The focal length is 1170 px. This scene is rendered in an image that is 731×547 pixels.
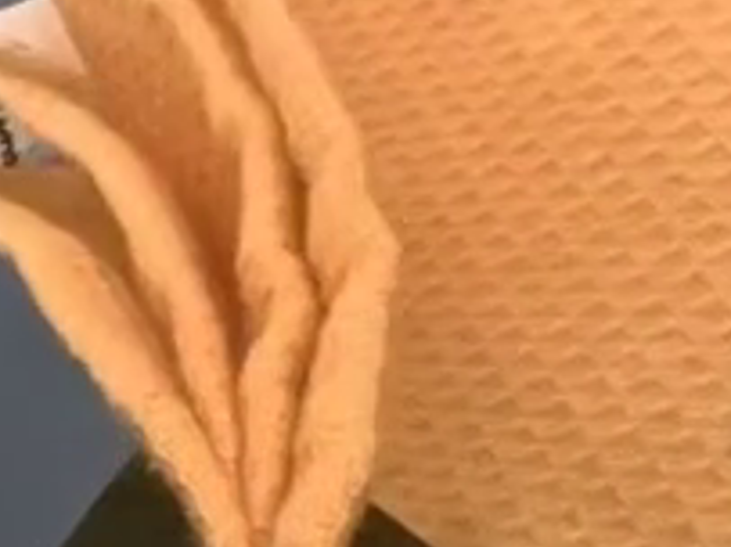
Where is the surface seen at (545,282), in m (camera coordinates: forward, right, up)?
(0.133, 0.019, -0.001)

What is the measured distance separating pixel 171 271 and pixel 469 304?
45 mm

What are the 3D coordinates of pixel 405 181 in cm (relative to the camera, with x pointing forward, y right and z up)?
(14.5, 0.4, 1.1)

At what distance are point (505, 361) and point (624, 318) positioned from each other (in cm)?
1.3

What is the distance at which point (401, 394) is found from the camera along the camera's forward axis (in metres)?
0.138

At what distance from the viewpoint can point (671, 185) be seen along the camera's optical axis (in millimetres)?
130

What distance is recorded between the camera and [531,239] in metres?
0.135

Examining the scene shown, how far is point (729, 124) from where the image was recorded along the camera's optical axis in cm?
12.8

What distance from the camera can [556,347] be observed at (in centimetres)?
13.1

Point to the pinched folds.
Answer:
(153,160)

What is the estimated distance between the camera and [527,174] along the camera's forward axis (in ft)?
0.452

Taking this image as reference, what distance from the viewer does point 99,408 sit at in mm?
162

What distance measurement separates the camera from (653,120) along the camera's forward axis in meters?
0.132
